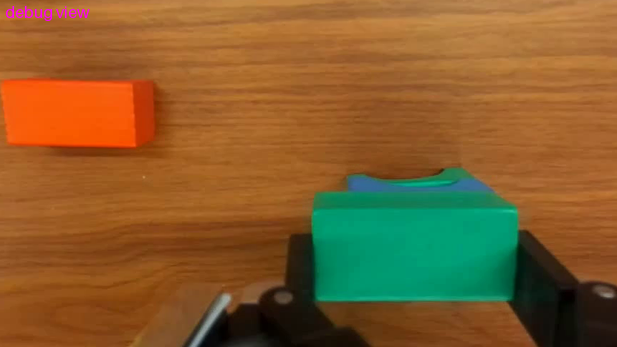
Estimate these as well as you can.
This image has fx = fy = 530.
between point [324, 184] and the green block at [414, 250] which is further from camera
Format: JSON {"estimate": "point [324, 184]"}
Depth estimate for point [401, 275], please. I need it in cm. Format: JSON {"estimate_cm": 16.0}
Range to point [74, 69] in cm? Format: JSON {"estimate_cm": 27.4}
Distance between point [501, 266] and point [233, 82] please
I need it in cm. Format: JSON {"estimate_cm": 16.7}
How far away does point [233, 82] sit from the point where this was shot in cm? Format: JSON {"estimate_cm": 27.1}
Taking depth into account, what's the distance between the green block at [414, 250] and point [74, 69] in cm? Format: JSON {"estimate_cm": 20.5}
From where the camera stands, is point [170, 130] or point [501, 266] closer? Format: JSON {"estimate": "point [501, 266]"}
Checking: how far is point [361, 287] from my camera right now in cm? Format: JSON {"estimate_cm": 16.1}
